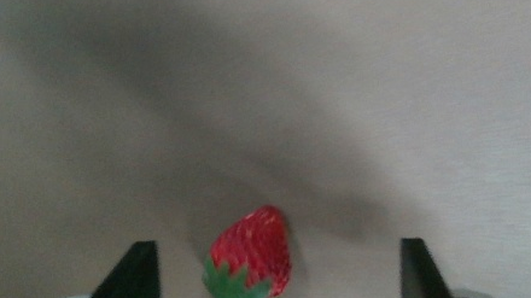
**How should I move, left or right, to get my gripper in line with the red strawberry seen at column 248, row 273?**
left

